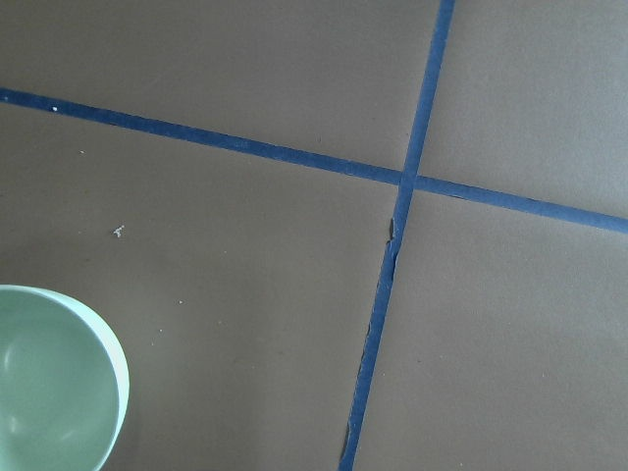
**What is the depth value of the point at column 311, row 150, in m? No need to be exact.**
0.32

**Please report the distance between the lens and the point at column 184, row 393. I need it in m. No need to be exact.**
0.32

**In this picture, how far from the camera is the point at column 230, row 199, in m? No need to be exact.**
0.32

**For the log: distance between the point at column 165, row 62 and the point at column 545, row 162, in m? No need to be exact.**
0.27

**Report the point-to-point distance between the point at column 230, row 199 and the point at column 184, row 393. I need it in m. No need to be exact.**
0.14

